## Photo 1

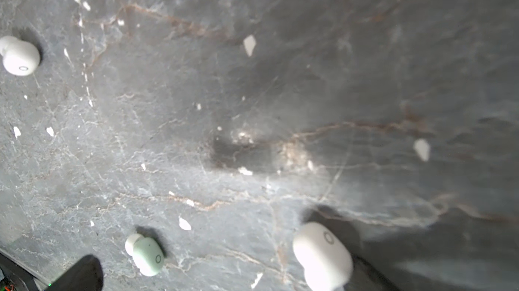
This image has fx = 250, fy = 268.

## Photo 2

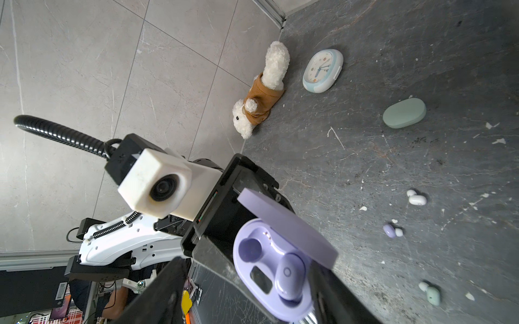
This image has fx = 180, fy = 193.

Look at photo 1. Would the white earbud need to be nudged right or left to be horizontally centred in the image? right
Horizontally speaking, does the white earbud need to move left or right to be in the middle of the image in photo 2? left
